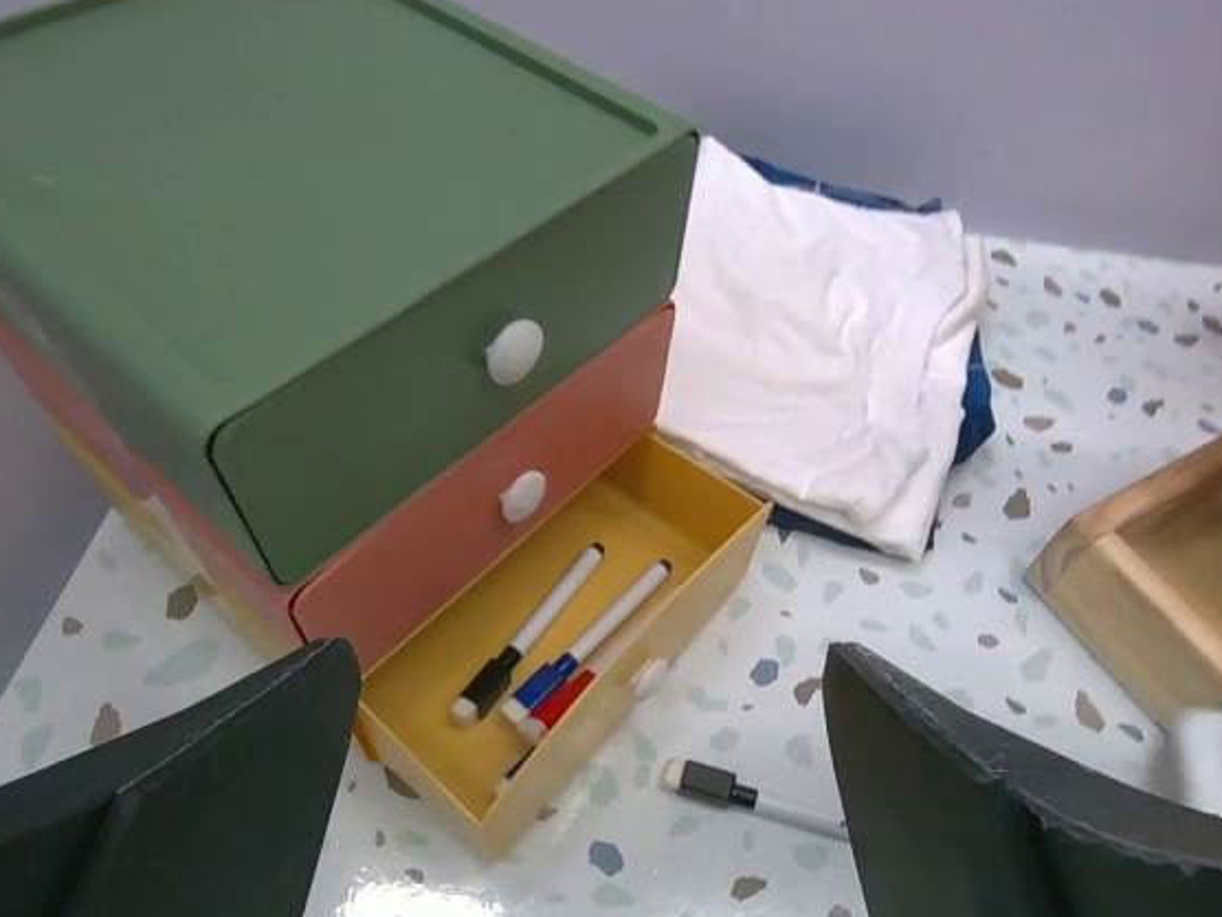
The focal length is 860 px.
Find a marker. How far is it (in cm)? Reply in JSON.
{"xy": [486, 689], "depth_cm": 37.4}
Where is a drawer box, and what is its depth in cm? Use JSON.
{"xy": [317, 251], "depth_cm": 23.0}
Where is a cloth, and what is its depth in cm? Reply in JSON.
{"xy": [825, 315], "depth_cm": 50.0}
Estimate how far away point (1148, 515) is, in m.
0.425
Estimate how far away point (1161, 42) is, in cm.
53.5
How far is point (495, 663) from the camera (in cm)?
38.2
